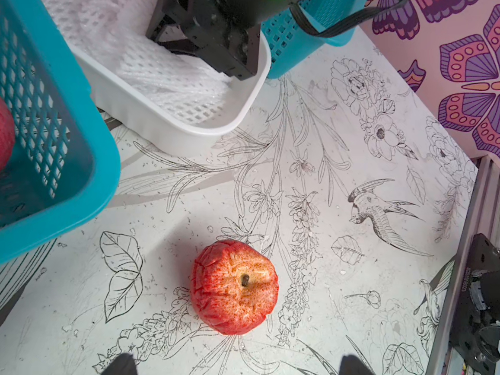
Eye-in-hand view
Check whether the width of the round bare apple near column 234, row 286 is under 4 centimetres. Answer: No.
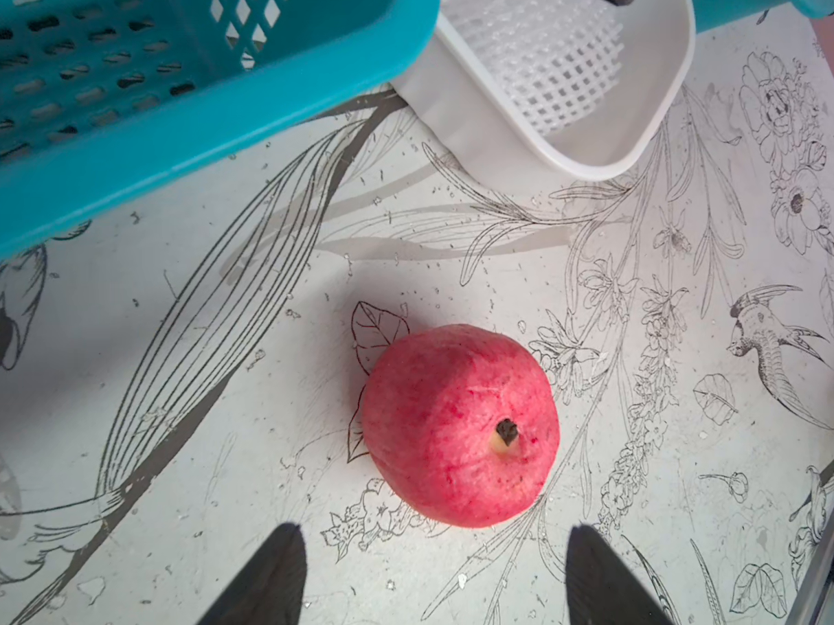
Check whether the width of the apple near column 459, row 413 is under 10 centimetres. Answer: Yes.
